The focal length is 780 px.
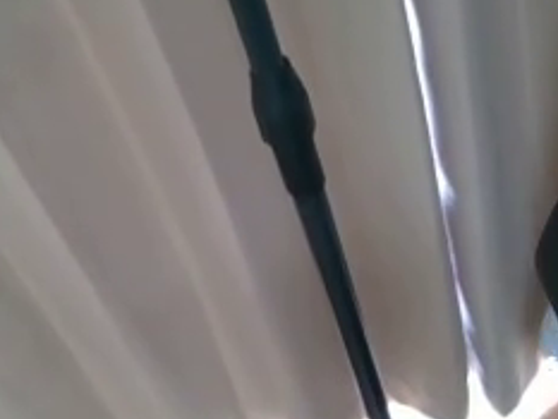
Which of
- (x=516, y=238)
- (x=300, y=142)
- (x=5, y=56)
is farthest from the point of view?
(x=516, y=238)

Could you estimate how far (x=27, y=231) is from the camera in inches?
32.68

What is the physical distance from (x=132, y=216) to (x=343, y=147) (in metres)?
0.241

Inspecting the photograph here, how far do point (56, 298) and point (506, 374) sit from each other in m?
0.625

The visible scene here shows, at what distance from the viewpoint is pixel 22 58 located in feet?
2.326

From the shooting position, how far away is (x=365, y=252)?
0.962 metres

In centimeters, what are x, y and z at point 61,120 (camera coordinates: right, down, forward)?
(-21.6, -8.7, 76.1)

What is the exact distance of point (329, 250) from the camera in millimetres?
562

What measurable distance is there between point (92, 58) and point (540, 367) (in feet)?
2.625

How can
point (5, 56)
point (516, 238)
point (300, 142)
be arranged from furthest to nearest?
point (516, 238) → point (5, 56) → point (300, 142)

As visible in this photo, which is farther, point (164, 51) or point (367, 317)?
point (367, 317)

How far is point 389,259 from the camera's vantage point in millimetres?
959

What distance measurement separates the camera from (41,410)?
1050 mm

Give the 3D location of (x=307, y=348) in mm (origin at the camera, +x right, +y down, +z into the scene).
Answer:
(34, 184, 1043)

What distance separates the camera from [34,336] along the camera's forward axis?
956 millimetres

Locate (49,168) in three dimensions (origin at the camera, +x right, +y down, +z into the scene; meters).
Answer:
(-0.235, -0.042, 0.781)

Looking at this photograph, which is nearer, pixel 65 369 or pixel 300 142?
pixel 300 142

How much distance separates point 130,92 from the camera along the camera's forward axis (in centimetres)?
75.2

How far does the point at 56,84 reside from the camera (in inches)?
29.04

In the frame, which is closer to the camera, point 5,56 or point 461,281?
point 5,56

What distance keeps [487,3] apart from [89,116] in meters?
0.379

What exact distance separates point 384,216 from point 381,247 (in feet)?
0.182

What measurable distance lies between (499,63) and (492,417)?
2.038 feet
